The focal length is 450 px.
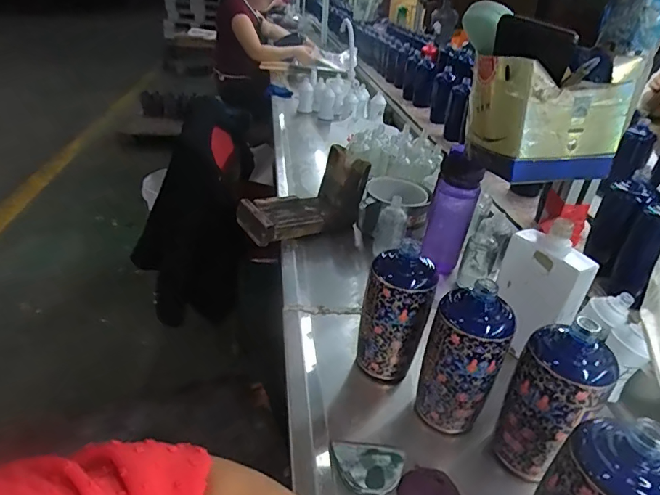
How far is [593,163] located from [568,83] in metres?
0.119

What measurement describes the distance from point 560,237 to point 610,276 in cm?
25.9

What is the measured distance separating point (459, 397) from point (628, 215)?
0.505m

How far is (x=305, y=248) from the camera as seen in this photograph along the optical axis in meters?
0.853

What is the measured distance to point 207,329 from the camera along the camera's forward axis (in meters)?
1.404

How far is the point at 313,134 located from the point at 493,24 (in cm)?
113.6

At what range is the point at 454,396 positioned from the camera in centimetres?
49.3

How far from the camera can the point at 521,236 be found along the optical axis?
0.620m

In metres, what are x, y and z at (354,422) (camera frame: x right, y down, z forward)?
(0.033, 0.231, 0.593)

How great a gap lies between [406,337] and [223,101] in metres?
2.323

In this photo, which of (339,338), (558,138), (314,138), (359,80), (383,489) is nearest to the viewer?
(383,489)

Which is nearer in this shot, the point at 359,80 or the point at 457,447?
the point at 457,447

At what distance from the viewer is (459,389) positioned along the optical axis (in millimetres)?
486

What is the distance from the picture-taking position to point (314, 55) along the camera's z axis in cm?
265.6

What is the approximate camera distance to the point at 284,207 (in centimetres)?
92.6

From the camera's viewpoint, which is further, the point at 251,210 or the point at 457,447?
the point at 251,210

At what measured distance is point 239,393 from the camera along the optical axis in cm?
122.8

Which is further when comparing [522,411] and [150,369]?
[150,369]

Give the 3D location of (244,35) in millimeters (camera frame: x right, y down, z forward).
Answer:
(-415, -1025, 2167)

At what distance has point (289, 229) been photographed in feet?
2.777

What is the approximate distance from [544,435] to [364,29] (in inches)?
99.91

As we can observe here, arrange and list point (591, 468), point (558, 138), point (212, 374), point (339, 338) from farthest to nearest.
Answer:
point (212, 374), point (339, 338), point (558, 138), point (591, 468)

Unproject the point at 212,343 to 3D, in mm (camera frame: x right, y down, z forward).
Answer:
(-370, 303, 1408)
